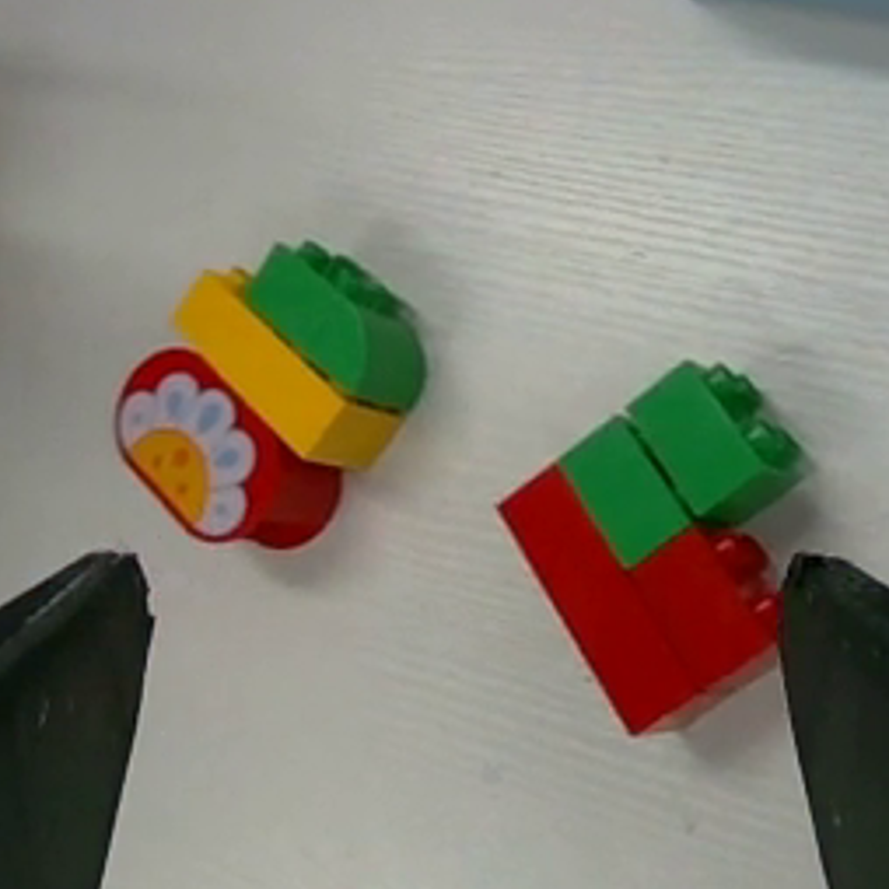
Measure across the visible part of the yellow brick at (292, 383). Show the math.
Physical size ~ 6.8 cm
Edge pixels: (193, 291), (372, 458)
Size in pixels = sqrt((372 - 193)**2 + (458 - 291)**2) = 245 px
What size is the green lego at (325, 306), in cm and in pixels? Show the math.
Physical size ~ 5.6 cm
Edge pixels: (266, 256), (422, 390)
Size in pixels = sqrt((422 - 266)**2 + (390 - 256)**2) = 206 px
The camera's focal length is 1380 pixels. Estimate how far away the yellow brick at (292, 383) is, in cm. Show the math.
Distance from the camera = focal length * physical size / size in pixels = 1380 * 6.8 / 245 = 38.3 cm
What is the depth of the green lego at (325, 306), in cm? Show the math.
Distance from the camera = focal length * physical size / size in pixels = 1380 * 5.6 / 206 = 37.5 cm
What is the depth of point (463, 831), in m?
0.354
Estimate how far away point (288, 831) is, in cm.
37.8
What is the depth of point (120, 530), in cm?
42.2
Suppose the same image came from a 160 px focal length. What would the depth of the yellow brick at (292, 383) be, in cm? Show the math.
Distance from the camera = focal length * physical size / size in pixels = 160 * 6.8 / 245 = 4.4 cm
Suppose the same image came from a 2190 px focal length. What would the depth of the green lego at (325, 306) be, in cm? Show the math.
Distance from the camera = focal length * physical size / size in pixels = 2190 * 5.6 / 206 = 59.5 cm
